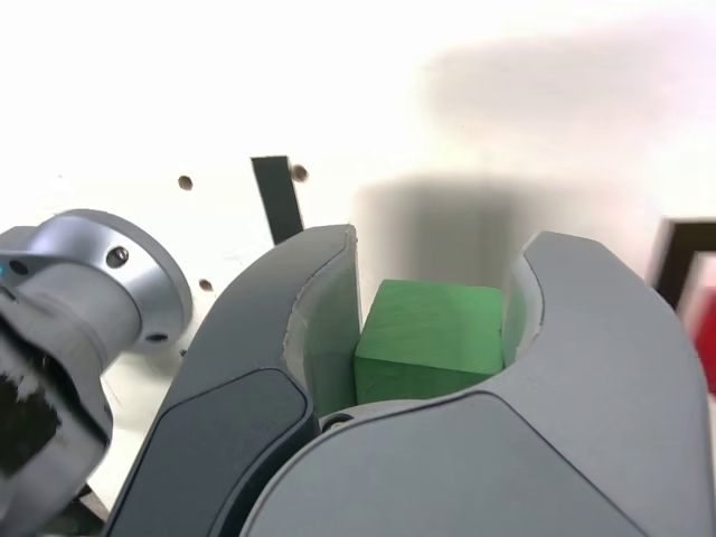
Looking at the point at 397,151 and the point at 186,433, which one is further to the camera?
the point at 397,151

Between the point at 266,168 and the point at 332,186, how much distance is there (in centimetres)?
3.4

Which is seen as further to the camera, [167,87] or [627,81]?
[167,87]

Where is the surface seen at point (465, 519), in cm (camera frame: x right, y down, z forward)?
(1.3, 2.8, 4.9)

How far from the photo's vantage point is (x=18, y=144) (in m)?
0.238

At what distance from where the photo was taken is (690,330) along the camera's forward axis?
0.221 m

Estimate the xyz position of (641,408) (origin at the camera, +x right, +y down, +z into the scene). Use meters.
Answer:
(0.039, 0.019, 0.058)

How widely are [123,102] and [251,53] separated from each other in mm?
73

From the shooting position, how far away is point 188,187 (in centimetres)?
23.2

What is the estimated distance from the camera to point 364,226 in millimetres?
225

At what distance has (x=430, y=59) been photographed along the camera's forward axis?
0.177 m

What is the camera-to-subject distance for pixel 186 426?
0.067 m

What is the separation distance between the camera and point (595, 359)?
0.215ft

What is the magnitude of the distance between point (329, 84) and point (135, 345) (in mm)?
202

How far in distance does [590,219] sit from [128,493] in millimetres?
205

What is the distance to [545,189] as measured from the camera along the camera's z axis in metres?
0.197

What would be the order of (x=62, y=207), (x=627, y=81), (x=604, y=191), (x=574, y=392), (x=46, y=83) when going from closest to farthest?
1. (x=574, y=392)
2. (x=627, y=81)
3. (x=604, y=191)
4. (x=46, y=83)
5. (x=62, y=207)

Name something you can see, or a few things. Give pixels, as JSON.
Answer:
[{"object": "green cube", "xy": [427, 339]}]
